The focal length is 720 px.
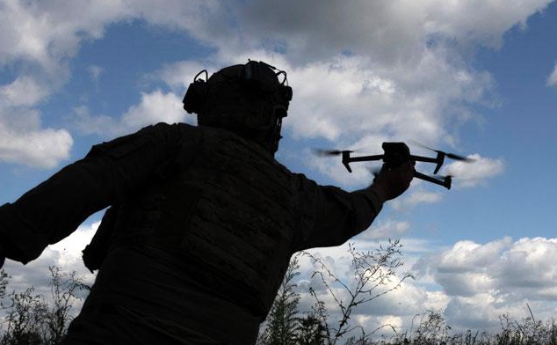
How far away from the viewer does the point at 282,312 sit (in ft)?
15.6

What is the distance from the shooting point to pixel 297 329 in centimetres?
475

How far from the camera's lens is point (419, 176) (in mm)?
4300

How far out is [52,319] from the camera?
5.91 meters

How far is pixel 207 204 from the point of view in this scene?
2.88 meters

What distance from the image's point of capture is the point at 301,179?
3533 millimetres

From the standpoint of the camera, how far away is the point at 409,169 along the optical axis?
167 inches

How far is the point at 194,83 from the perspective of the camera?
353 cm

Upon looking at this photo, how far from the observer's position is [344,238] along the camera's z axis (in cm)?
368
